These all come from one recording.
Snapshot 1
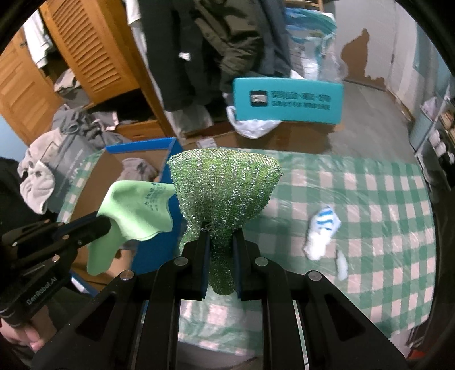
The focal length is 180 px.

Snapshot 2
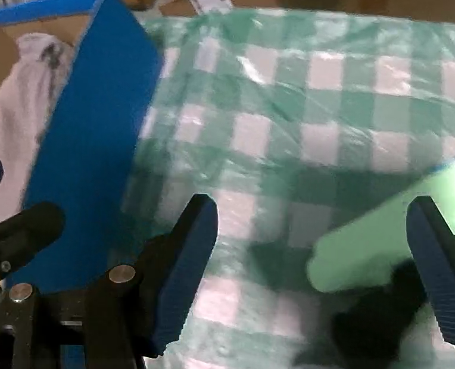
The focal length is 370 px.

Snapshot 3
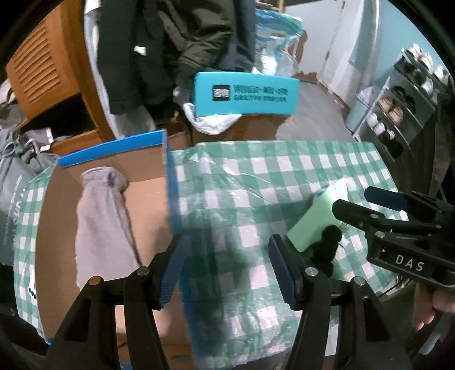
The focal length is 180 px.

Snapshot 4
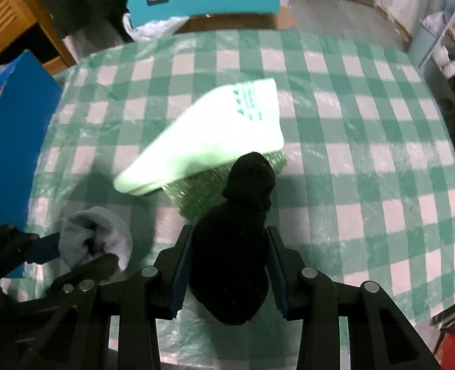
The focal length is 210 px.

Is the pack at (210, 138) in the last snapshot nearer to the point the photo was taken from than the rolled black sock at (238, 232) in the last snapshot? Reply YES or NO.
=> NO
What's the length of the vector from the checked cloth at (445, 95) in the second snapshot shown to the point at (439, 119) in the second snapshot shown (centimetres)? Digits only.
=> 2.3
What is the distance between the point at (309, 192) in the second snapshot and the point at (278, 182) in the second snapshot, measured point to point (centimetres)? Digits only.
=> 2.6
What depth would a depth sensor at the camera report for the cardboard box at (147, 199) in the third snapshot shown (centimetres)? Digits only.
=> 29.0
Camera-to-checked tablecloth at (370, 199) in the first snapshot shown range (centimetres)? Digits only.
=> 26.9
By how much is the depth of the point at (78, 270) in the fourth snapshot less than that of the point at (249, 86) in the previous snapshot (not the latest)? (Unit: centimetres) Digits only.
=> 34.6
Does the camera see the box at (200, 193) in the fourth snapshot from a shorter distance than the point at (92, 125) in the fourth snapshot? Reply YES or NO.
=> YES
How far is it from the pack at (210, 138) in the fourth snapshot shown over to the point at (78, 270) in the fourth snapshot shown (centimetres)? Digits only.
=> 14.1
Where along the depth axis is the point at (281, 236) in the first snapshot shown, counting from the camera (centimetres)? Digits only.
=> 29.0
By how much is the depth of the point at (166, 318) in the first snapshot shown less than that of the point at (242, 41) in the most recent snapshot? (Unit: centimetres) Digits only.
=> 20.1
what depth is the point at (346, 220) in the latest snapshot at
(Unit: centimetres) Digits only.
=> 18.9
